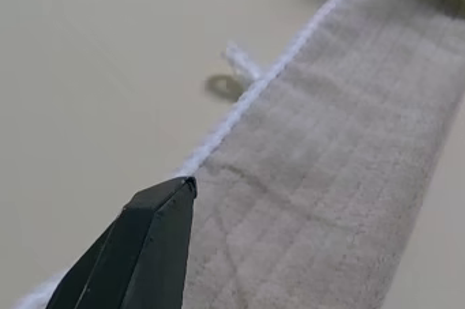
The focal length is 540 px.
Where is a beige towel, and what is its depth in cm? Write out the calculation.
Location: (315, 173)
Endpoints: (224, 124), (419, 202)
Size in the image = √((419 − 224)² + (202 − 124)²) = 210 px
Real size ≈ 11.1 cm
Distance = focal length × real size / size in the image = 540 × 11.1 / 210 = 28.5 cm
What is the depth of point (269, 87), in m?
0.315
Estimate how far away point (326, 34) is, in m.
0.351
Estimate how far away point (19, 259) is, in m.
0.237
